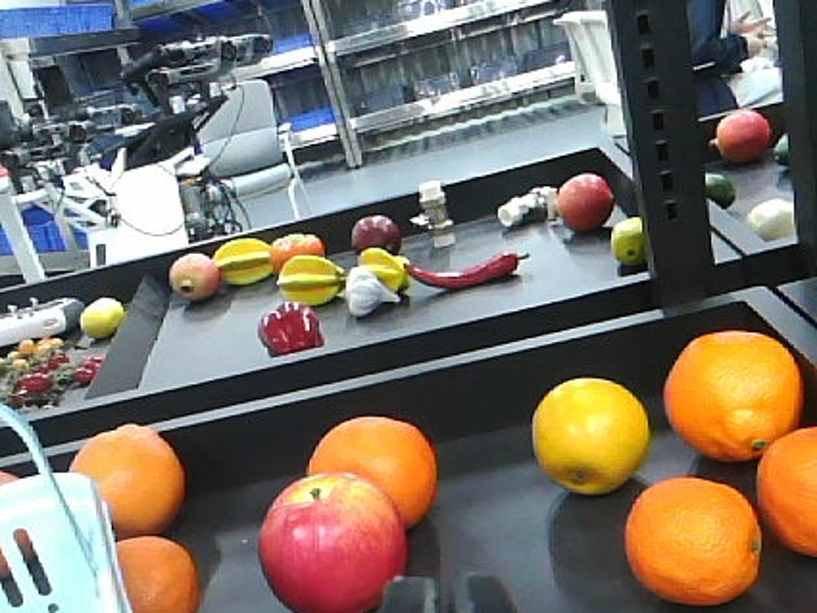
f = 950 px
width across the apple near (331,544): 3.6 inches.
